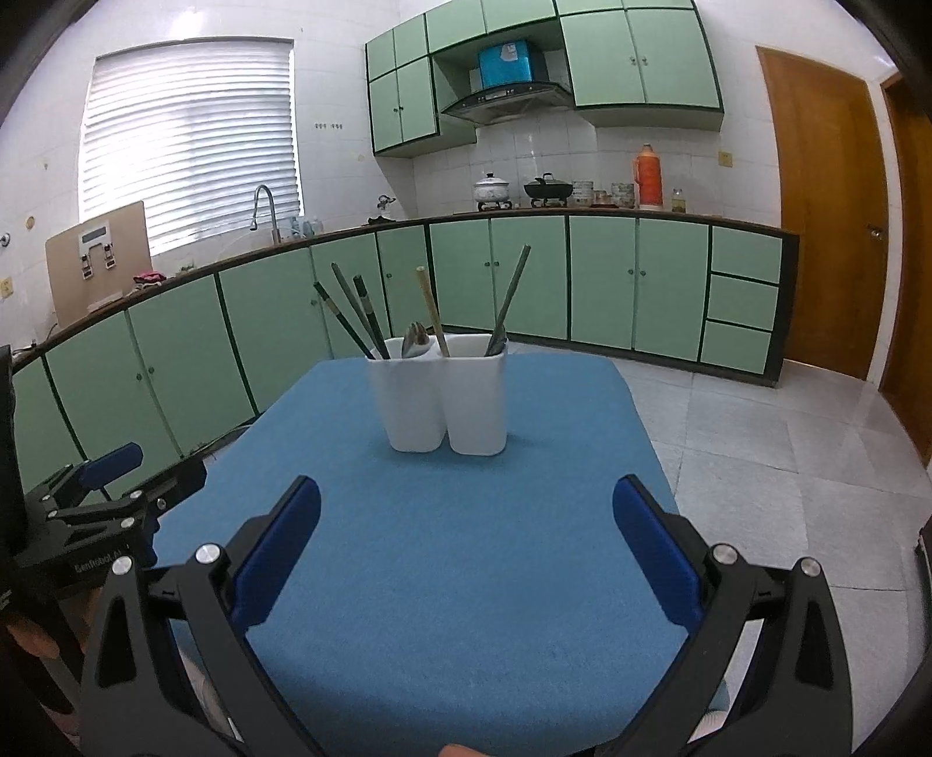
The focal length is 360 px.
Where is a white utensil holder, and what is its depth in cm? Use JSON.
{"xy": [406, 387], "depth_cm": 37.9}
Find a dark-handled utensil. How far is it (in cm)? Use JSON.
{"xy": [370, 308], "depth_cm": 32.1}
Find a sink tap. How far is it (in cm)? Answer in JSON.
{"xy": [276, 234], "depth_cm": 170.3}
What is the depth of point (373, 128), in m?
2.111
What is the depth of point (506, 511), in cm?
32.2
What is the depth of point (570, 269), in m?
1.744
